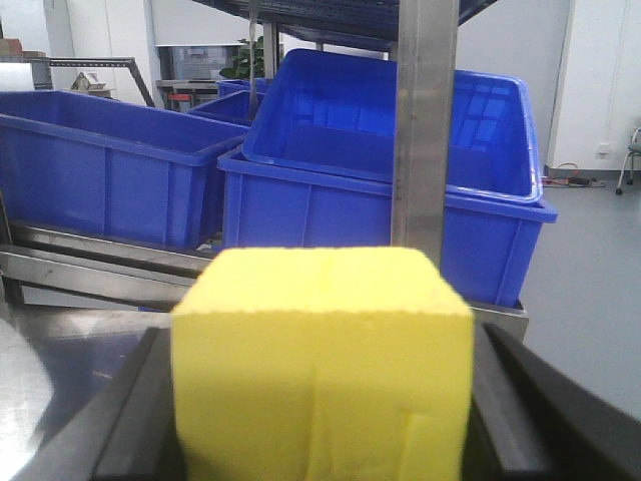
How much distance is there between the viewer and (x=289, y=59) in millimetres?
863

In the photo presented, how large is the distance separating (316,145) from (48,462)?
860mm

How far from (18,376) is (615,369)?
1803mm

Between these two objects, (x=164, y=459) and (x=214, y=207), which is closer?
(x=164, y=459)

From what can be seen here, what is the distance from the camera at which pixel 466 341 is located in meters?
0.078

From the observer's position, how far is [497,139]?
88.4cm

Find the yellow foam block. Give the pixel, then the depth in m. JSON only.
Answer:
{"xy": [322, 370], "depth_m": 0.078}

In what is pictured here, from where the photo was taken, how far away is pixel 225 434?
3.25 inches

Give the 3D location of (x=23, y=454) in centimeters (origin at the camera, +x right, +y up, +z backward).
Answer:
(-25.2, -19.6, -42.2)

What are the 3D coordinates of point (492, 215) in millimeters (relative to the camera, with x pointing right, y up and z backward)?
(226, 12, -646)

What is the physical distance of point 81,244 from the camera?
71.4 cm

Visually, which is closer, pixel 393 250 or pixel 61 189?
pixel 393 250

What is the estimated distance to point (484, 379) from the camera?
89 millimetres

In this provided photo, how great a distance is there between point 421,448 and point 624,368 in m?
1.972

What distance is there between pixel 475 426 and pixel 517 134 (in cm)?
76.4

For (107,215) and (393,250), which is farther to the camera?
(107,215)

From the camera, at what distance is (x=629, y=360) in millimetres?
1745

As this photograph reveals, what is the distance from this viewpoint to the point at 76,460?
0.070 m

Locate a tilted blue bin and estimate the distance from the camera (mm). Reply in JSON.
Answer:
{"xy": [330, 110], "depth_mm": 930}
